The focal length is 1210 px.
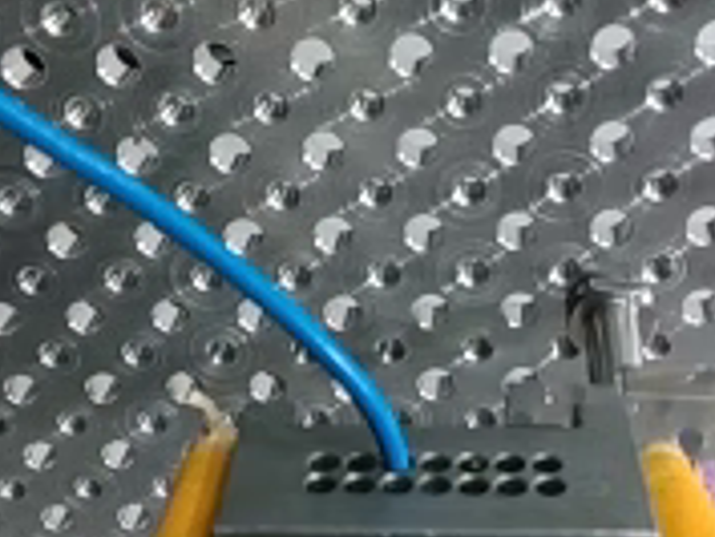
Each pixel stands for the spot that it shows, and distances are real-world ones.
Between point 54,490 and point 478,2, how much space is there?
0.543ft

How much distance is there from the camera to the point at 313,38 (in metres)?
0.246

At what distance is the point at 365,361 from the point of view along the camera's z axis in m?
0.282

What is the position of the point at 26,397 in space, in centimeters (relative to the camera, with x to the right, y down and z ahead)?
(-8.1, 3.2, 30.1)

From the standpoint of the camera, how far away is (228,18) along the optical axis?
245 mm

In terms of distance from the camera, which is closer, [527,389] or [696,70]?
[696,70]

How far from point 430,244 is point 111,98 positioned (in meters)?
0.074

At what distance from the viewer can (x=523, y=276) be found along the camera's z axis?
0.874 ft

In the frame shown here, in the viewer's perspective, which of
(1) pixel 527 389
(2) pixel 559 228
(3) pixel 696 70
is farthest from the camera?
(1) pixel 527 389

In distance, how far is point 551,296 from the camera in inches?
10.54

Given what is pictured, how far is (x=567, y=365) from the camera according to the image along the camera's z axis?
0.906 feet

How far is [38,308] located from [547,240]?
118mm

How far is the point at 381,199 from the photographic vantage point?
264 mm

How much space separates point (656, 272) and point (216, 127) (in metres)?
0.100

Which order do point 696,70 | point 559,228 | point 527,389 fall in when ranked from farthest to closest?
1. point 527,389
2. point 559,228
3. point 696,70

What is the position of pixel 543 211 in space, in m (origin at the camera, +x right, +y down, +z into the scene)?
(0.040, -0.012, 0.258)

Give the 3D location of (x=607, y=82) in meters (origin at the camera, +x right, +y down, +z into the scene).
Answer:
(0.050, -0.037, 0.242)

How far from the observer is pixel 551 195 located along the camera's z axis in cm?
25.5

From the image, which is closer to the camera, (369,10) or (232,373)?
(369,10)

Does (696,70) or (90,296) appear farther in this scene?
(90,296)

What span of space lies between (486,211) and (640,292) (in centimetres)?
3.9

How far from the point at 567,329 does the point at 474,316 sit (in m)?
0.021

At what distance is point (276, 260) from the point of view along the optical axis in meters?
0.272
